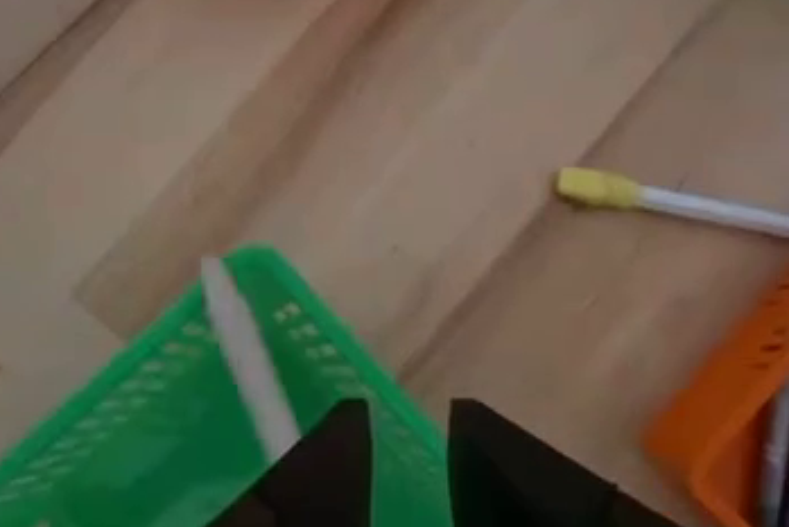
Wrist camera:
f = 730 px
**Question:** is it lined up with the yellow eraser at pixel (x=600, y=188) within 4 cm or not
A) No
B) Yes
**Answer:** A

